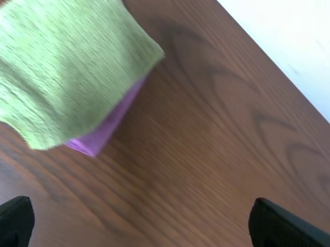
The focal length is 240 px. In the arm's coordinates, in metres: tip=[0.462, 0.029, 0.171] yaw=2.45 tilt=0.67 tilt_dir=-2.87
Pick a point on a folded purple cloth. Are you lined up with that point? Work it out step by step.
Folded purple cloth: at (105, 129)
Spot straight below the gripper: (70, 168)
Offset right in the picture ≈ 0.032 m
Offset up in the picture ≈ 0.042 m
Picture right, in the arm's axes = (cos(yaw), sin(yaw)) = (cos(2.45), sin(2.45)) = (-0.770, 0.638)
Picture up, in the arm's axes = (-sin(yaw), cos(yaw)) = (-0.638, -0.770)
Move = offset right * picture right + offset up * picture up = 0.032 * (-0.770, 0.638) + 0.042 * (-0.638, -0.770) = (-0.051, -0.012) m
Goal = tip + move = (0.462, 0.029) + (-0.051, -0.012) = (0.411, 0.017) m
Distance to move = sqrt((-0.051)^2 + (-0.012)^2) = 0.052 m
Lined up (within 0.02 m)? 0.052 >= 0.02, so no
